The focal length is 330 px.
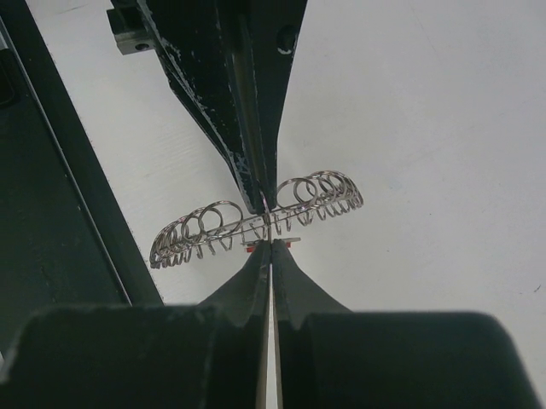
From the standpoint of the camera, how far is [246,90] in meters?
0.12

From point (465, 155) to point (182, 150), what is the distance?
1.173 feet

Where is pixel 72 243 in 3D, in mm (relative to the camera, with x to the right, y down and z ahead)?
(-221, 38, 362)

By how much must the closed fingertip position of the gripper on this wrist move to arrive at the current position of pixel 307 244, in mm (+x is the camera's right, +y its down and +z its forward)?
(41, 25, 244)

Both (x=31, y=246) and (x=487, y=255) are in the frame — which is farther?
(x=487, y=255)

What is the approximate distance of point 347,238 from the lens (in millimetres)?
400

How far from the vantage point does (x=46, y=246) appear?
35.8 centimetres

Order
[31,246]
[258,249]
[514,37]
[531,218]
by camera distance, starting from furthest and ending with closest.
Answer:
1. [514,37]
2. [531,218]
3. [31,246]
4. [258,249]

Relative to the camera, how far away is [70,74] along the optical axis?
0.39m

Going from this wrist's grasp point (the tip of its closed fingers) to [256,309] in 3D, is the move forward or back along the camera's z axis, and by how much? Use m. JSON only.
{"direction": "back", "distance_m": 0.073}

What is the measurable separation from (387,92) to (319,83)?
0.296ft

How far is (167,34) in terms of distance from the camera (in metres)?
0.10

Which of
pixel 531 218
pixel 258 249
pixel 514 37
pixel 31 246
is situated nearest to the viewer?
pixel 258 249

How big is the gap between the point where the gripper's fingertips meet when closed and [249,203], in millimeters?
24

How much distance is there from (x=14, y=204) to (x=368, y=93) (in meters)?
0.43

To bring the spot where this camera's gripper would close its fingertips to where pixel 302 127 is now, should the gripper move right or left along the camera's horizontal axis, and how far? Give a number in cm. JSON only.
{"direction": "right", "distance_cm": 3.6}

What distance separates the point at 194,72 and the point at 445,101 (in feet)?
1.39

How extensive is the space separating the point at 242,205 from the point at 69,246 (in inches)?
7.67

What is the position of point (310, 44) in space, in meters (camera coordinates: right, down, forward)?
(0.046, -0.211, 0.424)

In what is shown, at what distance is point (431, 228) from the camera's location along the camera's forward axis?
413 millimetres

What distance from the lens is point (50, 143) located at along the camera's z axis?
373 millimetres

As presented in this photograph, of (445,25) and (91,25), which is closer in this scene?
(91,25)

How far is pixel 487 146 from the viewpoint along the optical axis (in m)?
0.43

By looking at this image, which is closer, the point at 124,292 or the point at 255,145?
the point at 255,145

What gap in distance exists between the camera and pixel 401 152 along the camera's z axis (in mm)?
420

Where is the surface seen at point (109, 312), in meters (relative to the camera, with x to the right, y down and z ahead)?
(-0.017, 0.011, 0.034)

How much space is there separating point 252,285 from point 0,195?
0.40 m
